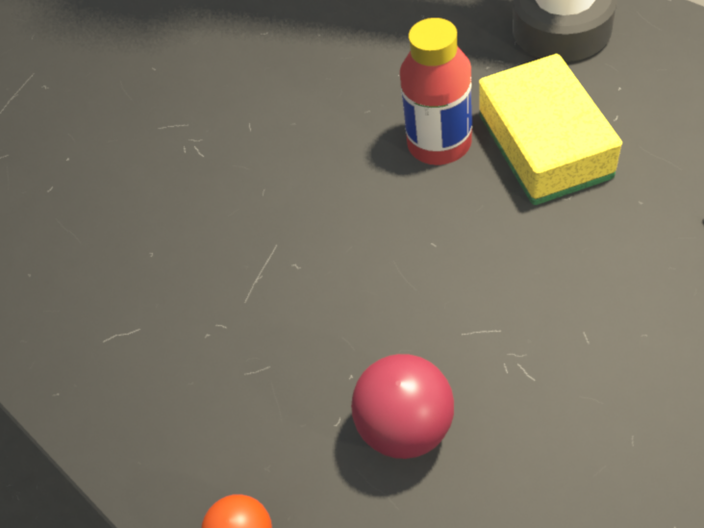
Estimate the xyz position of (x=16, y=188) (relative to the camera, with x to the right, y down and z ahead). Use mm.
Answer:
(-256, -58, 619)

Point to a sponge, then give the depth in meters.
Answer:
(548,129), 0.534 meters

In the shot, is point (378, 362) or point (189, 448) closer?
point (378, 362)

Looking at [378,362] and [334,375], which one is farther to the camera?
[334,375]

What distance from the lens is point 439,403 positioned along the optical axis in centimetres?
42.6

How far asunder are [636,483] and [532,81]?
277 millimetres

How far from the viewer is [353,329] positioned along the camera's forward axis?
0.512 m

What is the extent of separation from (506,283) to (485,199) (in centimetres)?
6.9

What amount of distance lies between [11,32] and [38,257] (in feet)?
0.875

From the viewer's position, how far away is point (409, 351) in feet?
1.633

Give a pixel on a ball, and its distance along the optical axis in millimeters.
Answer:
(402, 406), 420 millimeters

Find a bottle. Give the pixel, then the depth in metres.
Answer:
(437, 93), 0.520 metres

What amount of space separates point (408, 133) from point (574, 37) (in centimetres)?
14.7

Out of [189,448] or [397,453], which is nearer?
[397,453]

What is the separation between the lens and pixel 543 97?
21.69 inches

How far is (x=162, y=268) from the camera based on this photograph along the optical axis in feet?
1.831

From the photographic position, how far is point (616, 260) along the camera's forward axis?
514 millimetres

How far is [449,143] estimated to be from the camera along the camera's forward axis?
1.838 feet

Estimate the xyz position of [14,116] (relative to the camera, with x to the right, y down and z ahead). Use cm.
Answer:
(-27.6, -12.1, 66.5)

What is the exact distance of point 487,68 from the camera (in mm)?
625
